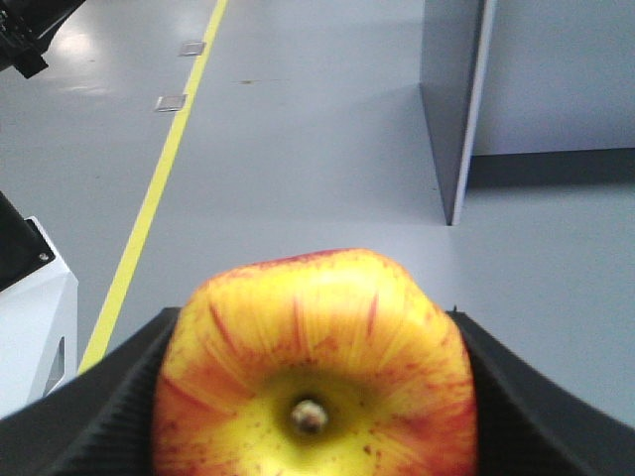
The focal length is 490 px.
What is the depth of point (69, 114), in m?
2.15
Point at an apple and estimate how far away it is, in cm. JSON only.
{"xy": [312, 364], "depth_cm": 9.0}
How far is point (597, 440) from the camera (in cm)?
7.2
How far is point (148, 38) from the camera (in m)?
2.56
